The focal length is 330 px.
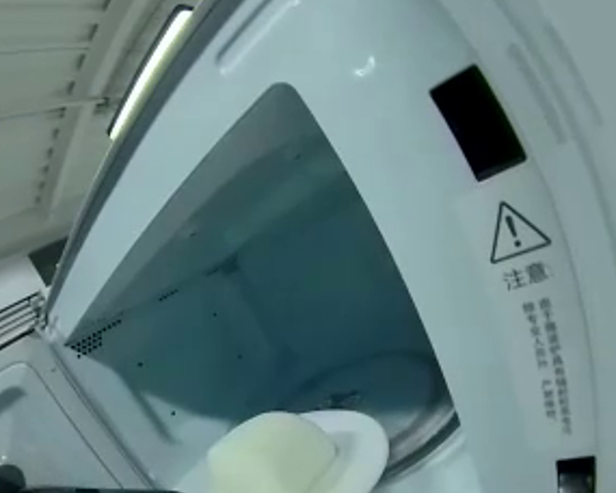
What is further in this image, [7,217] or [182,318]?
[7,217]

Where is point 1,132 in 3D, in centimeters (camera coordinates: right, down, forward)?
(-212.2, -102.4, 183.5)

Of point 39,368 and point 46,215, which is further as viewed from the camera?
point 46,215

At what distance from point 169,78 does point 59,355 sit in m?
0.265

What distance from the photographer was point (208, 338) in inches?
15.02

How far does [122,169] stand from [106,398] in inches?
9.32

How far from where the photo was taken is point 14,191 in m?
2.402

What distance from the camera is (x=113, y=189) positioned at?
0.126 metres

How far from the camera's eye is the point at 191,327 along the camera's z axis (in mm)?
366

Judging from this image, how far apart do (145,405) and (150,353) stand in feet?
0.189

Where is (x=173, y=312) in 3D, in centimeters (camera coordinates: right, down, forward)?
(-15.4, 7.1, 35.2)

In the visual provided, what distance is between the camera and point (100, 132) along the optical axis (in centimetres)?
273.4

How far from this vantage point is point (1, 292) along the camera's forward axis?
351.7 cm

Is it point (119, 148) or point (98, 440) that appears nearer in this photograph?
point (119, 148)

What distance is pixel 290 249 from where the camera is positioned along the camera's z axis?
0.417 m

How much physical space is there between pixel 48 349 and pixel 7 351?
3.7 cm

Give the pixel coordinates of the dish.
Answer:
[359,452]

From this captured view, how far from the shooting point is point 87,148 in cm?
276.1
